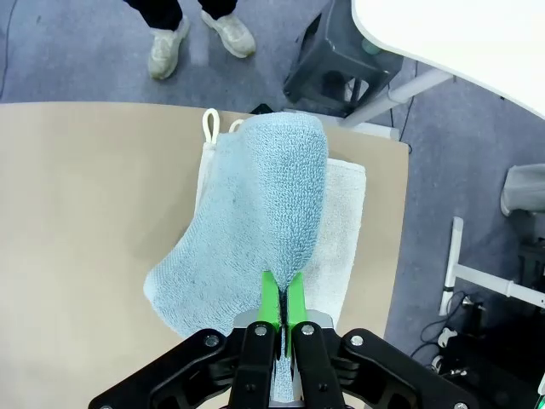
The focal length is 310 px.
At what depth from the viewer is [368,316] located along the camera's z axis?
348mm

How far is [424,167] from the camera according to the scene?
1313mm

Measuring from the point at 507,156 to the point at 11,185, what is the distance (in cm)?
202.6

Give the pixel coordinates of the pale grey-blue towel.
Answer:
(249,222)

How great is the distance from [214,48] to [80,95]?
0.612m

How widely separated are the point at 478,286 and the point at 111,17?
228.0 cm

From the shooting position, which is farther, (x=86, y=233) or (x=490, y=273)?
(x=490, y=273)

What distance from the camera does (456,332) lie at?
1320 mm

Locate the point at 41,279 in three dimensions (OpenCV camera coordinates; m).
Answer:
(-0.278, 0.082, 0.289)

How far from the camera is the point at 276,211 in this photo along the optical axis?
0.139 meters

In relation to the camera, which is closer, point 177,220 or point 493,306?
point 177,220

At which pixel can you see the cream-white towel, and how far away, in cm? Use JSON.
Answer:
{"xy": [341, 222], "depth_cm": 31.2}

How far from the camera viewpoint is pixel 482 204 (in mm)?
1379

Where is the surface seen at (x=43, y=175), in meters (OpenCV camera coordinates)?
(-0.266, -0.042, 0.285)

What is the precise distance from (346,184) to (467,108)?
4.874ft

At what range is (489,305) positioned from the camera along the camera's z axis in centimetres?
141.3

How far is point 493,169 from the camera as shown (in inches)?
54.47

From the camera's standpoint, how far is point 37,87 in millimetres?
1037

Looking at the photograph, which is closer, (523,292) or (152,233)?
(152,233)
